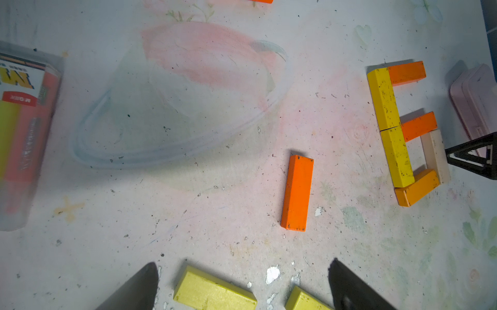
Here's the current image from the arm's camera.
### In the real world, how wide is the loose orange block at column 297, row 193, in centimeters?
For the loose orange block at column 297, row 193, the width is 3.2 centimeters.

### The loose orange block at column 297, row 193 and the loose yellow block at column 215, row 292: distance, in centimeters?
The 3D distance between the loose orange block at column 297, row 193 and the loose yellow block at column 215, row 292 comes to 14.0 centimeters.

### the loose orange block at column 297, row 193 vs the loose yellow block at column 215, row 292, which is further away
Of the two, the loose orange block at column 297, row 193 and the loose yellow block at column 215, row 292, the farther is the loose orange block.

